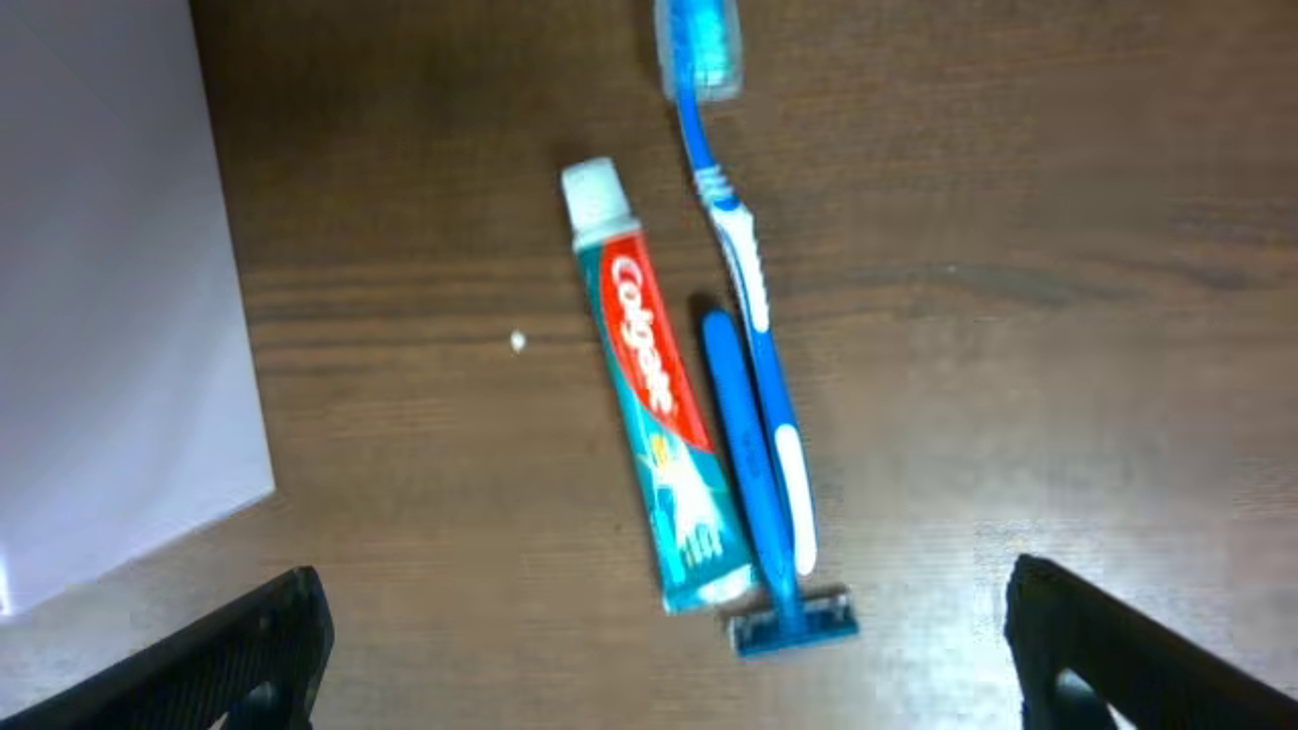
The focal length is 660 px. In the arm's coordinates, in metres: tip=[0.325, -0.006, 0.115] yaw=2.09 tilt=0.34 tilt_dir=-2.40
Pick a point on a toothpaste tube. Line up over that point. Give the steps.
Toothpaste tube: at (650, 408)
Going straight down, the gripper lands at: (672, 440)
Error right in the image ≈ -0.007 m
Error up in the image ≈ 0.010 m
Image right, in the arm's axes = (cos(yaw), sin(yaw)) = (cos(2.09), sin(2.09)) = (-0.496, 0.868)
Image up, in the arm's axes = (-sin(yaw), cos(yaw)) = (-0.868, -0.496)
Move = error right × image right + error up × image up = -0.007 × (-0.496, 0.868) + 0.010 × (-0.868, -0.496) = (-0.005, -0.011) m
Target = tip + move = (0.325, -0.006) + (-0.005, -0.011) = (0.320, -0.017) m
Length of the move = √((-0.005)² + (-0.011)²) = 0.012 m
Lined up before the move (within 0.02 m)? 0.012 < 0.02, so yes
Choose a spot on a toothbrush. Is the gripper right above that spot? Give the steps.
Toothbrush: at (741, 266)
Going straight down, the gripper lands at: (672, 440)
Error right in the image ≈ 0.020 m
Error up in the image ≈ 0.053 m
Image right, in the arm's axes = (cos(yaw), sin(yaw)) = (cos(2.09), sin(2.09)) = (-0.496, 0.868)
Image up, in the arm's axes = (-sin(yaw), cos(yaw)) = (-0.868, -0.496)
Move = error right × image right + error up × image up = 0.020 × (-0.496, 0.868) + 0.053 × (-0.868, -0.496) = (-0.056, -0.009) m
Target = tip + move = (0.325, -0.006) + (-0.056, -0.009) = (0.269, -0.015) m
Length of the move = √((-0.056)² + (-0.009)²) = 0.057 m
Lined up (within 0.02 m)? 0.057 ≥ 0.02, so no
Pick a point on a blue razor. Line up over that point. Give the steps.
Blue razor: at (761, 530)
Going straight down, the gripper lands at: (672, 440)
Error right in the image ≈ 0.028 m
Error up in the image ≈ -0.028 m
Image right, in the arm's axes = (cos(yaw), sin(yaw)) = (cos(2.09), sin(2.09)) = (-0.496, 0.868)
Image up, in the arm's axes = (-sin(yaw), cos(yaw)) = (-0.868, -0.496)
Move = error right × image right + error up × image up = 0.028 × (-0.496, 0.868) + (-0.028) × (-0.868, -0.496) = (0.010, 0.038) m
Target = tip + move = (0.325, -0.006) + (0.010, 0.038) = (0.335, 0.032) m
Length of the move = √(0.010² + 0.038²) = 0.039 m
Lined up before the move (within 0.02 m)? 0.039 ≥ 0.02, so no
